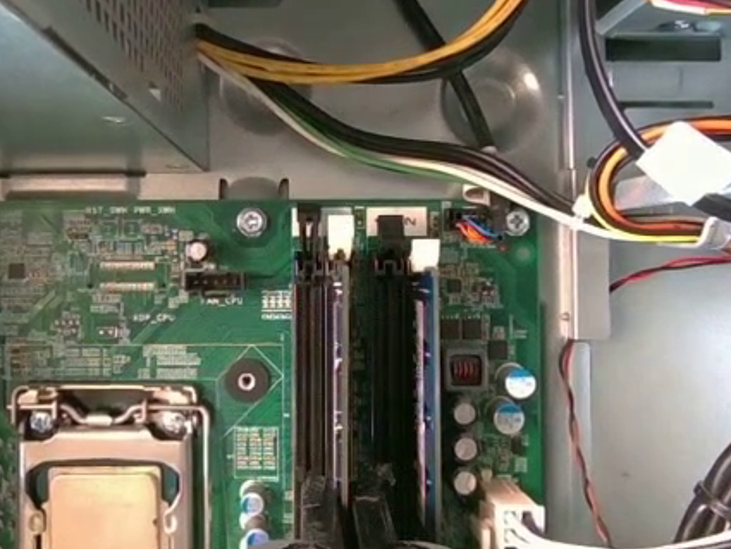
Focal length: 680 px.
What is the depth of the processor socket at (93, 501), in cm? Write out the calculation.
Actual size ≈ 4.9 cm
Edges: (19, 504), (206, 497)
Size in pixels = √((206 - 19)² + (504 - 497)²) = 187 px
Distance from the camera = focal length × actual size / size in pixels = 680 × 4.9 / 187 = 17.8 cm
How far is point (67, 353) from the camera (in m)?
0.186
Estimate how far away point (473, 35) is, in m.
0.155
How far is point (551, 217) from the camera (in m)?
0.177
